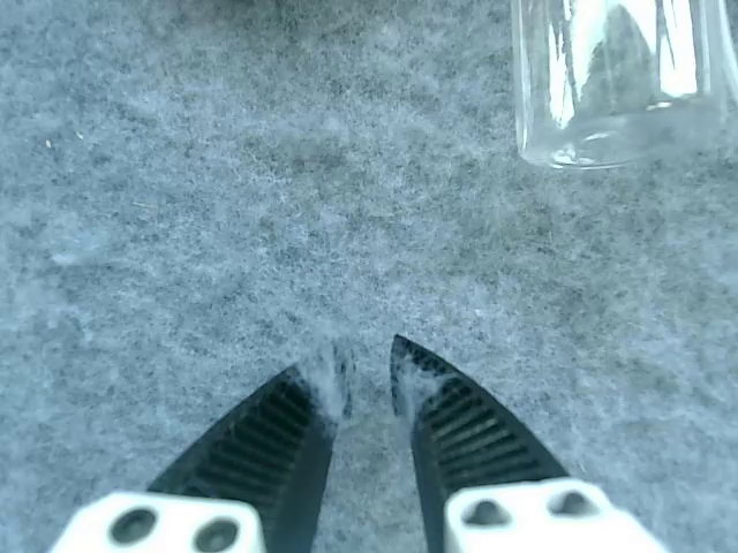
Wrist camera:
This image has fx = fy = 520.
What's the depth to the spot at pixel 555,112?
(1) 208 mm
(2) 136 mm
2
Can you tell if the spot at pixel 584,349 is more than 210 mm away from the camera?
(1) No
(2) Yes
1
Need depth of the spot at pixel 9,278 from the camera.
(1) 62 mm
(2) 299 mm
(3) 658 mm
(4) 136 mm
4
What distance is the spot at pixel 405,290 from the camera at?
(1) 83 mm
(2) 134 mm
(3) 51 mm
(4) 32 mm
2
Say the depth of the spot at pixel 475,239.
(1) 135 mm
(2) 270 mm
1
Find the depth of the spot at pixel 390,43.
(1) 137 mm
(2) 79 mm
1
Could you estimate how far the spot at pixel 473,211 is from the camera?
(1) 135 mm
(2) 189 mm
1
